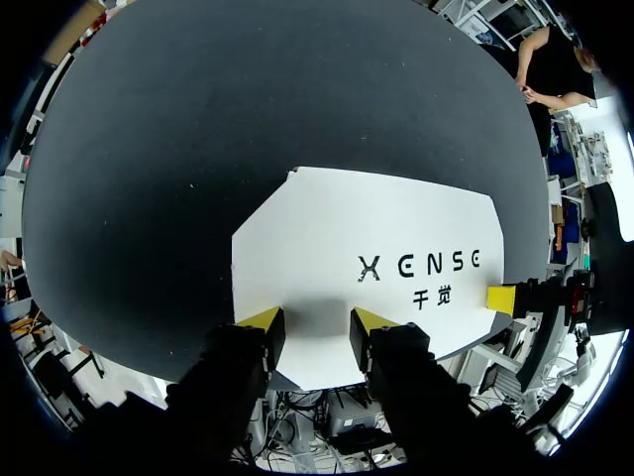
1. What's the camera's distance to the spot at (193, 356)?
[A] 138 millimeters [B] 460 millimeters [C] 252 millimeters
[A]
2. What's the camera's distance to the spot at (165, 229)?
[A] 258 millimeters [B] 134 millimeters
[B]
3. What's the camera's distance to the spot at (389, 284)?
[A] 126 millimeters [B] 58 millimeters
[A]
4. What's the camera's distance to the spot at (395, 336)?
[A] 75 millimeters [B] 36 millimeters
[A]
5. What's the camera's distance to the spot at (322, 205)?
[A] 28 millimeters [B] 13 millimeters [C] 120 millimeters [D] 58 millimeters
[C]
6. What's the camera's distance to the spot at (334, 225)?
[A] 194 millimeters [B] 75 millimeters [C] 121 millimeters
[C]
